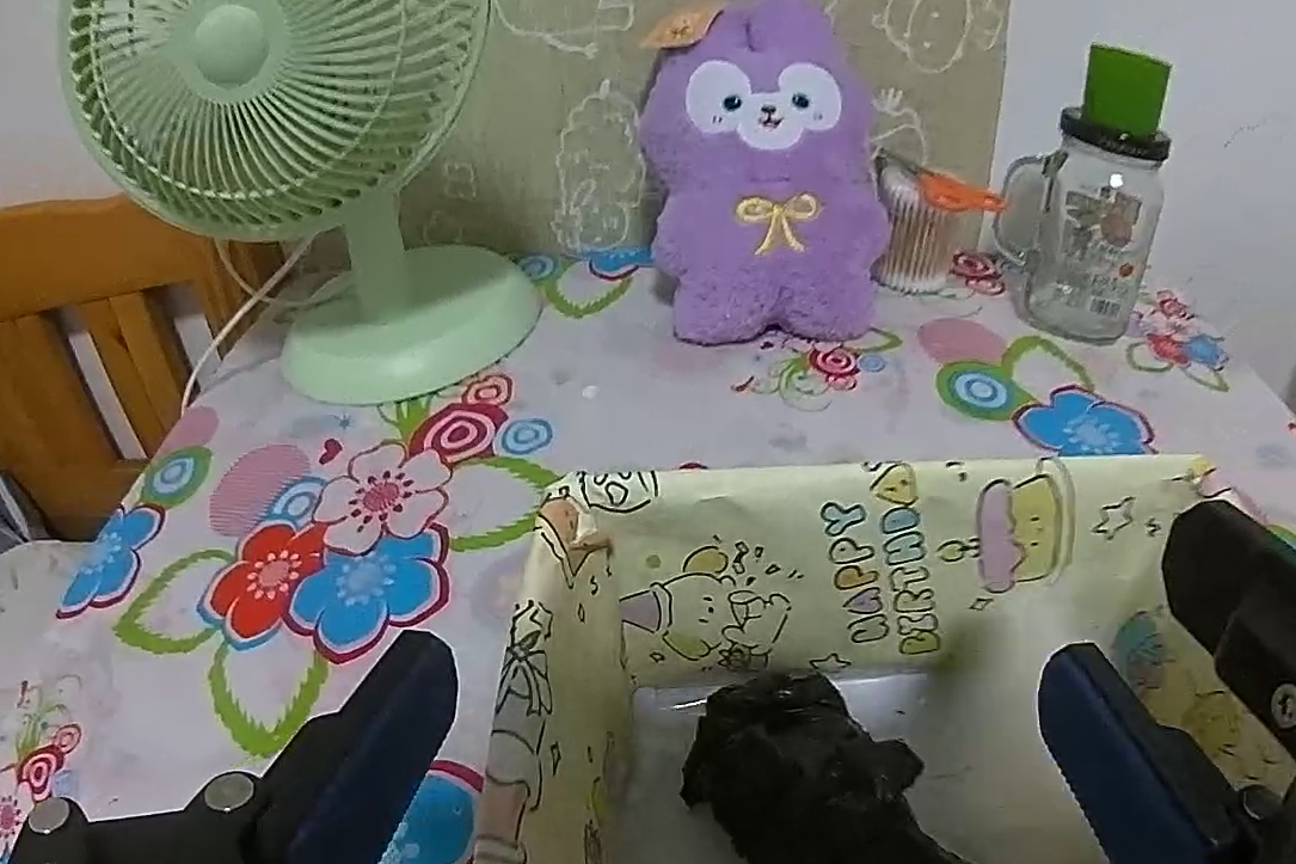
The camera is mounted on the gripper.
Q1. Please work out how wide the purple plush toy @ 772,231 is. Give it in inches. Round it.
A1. 5 inches

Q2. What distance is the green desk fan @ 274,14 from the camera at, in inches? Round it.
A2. 8 inches

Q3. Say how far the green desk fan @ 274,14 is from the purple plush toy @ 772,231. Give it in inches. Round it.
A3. 11 inches

